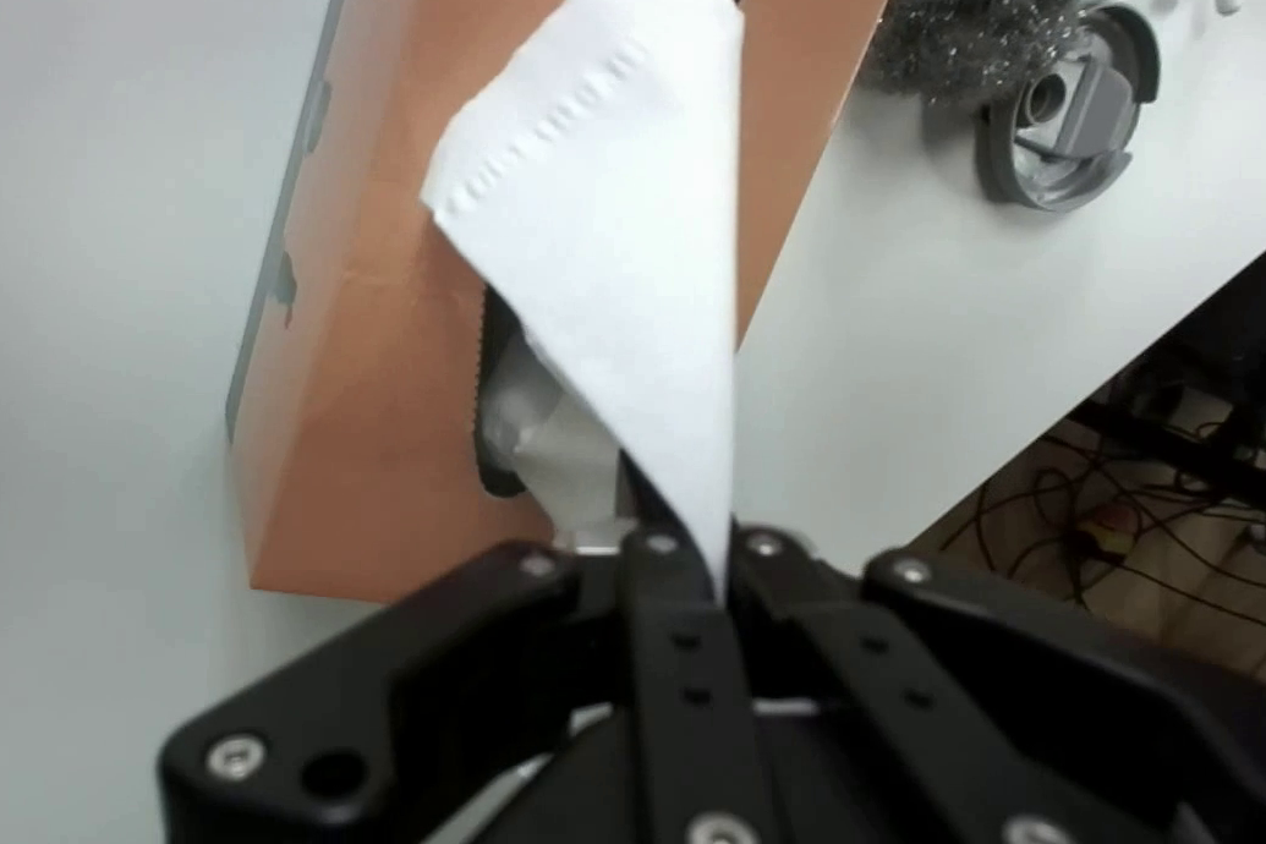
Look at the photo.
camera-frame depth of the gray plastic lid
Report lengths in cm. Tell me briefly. I'd estimate 40.1 cm.
